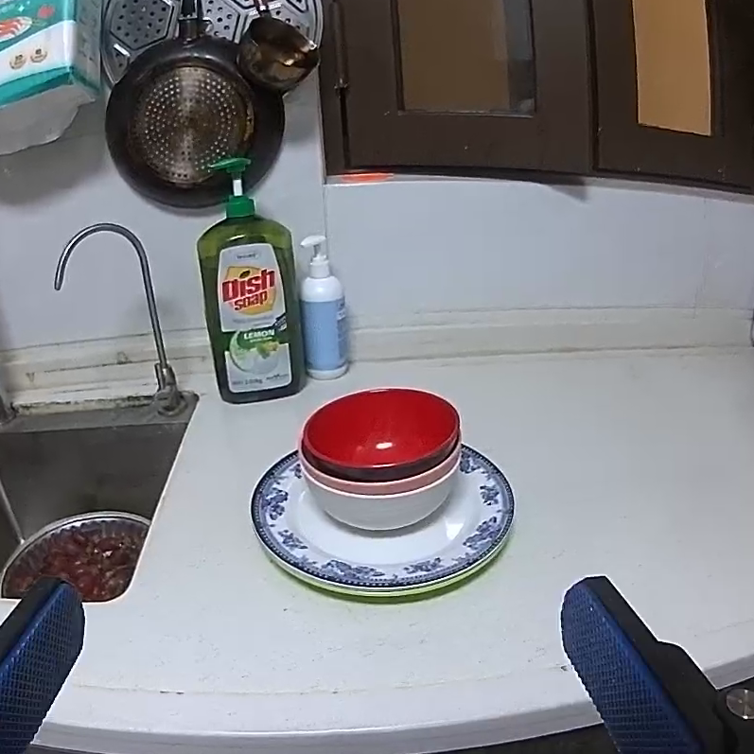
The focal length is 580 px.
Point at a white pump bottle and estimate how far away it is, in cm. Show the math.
Pixel: (325, 322)
Edge pixels: (317, 236), (329, 379)
Size in pixels = √((329 − 317)² + (379 − 236)²) = 144 px
Real size ≈ 18.0 cm
Distance = focal length × real size / size in pixels = 580 × 18.0 / 144 = 72.5 cm
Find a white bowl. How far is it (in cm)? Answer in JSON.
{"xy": [382, 506], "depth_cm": 41.0}
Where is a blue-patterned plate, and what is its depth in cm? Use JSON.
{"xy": [477, 520], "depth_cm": 44.4}
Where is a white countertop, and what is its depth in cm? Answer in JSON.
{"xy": [661, 473], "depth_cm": 50.5}
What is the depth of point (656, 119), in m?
0.704
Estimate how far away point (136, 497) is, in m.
0.756
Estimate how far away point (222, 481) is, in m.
0.556
